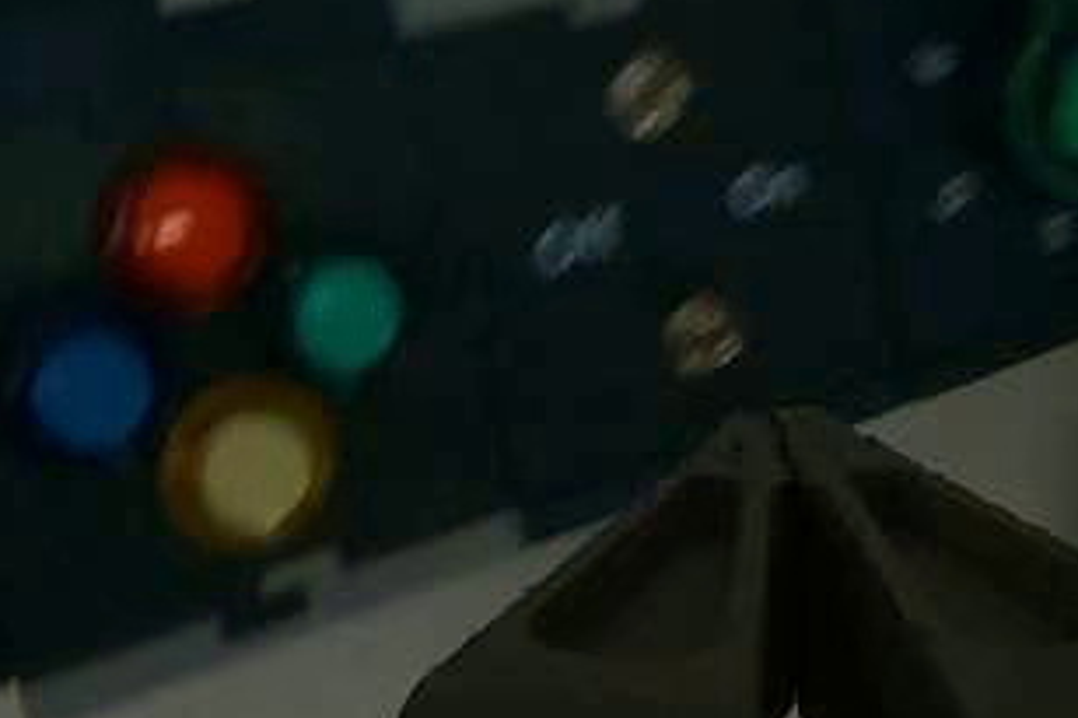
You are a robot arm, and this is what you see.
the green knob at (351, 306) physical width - 21mm
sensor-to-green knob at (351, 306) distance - 287mm
